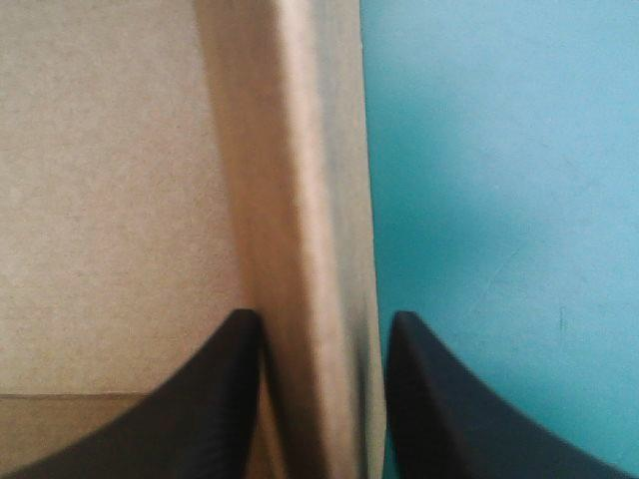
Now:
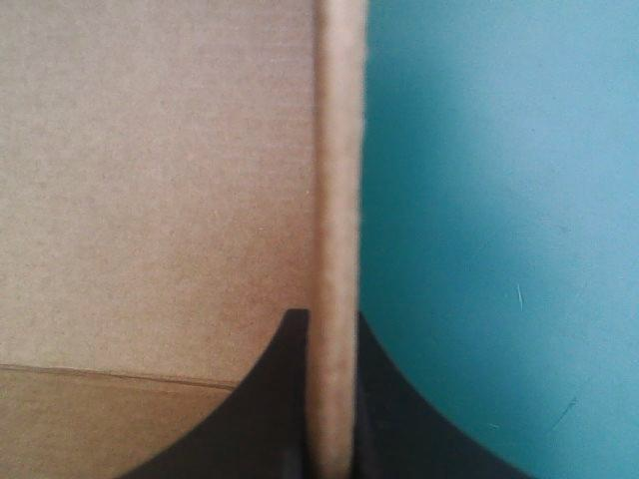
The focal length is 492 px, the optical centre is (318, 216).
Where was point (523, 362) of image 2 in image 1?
[557, 408]
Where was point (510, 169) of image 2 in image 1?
[577, 128]
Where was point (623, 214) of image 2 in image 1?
out of view
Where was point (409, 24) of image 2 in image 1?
out of view
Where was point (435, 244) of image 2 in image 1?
[446, 240]
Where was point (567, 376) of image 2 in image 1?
[614, 426]
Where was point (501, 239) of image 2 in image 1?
[548, 237]
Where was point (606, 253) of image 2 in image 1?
out of view
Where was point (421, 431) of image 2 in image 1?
on the gripper
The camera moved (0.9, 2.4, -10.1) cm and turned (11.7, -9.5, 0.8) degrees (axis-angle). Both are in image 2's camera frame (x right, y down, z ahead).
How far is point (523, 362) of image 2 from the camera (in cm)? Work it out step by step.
Same point in image 1: (557, 408)
Lens distortion: small
With the camera's turn undone = (557, 408) rotated by (-11.7, 9.5, -0.8) degrees = (710, 562)
Disparity in y = 562 - 362 = 200 px
Pixels from centre = 562 - 216 = 346 px
Depth = (focal length * move down - pixels from centre * move ahead) / disparity = (492 * 2.4 - 346 * (-10.1)) / 200 = (1180.8 - (-3494.6)) / 200 = 4675.4 / 200 = 23.4 cm
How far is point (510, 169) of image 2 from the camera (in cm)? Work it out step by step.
Same point in image 1: (577, 128)
Lens distortion: small
With the camera's turn undone = (577, 128) rotated by (-11.7, 9.5, -0.8) degrees = (686, 221)
Disparity in x = 686 - 510 = 176 px
Pixels from centre = 686 - 318 = 368 px
Depth = (focal length * move right - pixels from centre * move ahead) / disparity = (492 * 0.9 - 368 * (-10.1)) / 176 = (442.8 - (-3716.8)) / 176 = 4159.6 / 176 = 23.6 cm
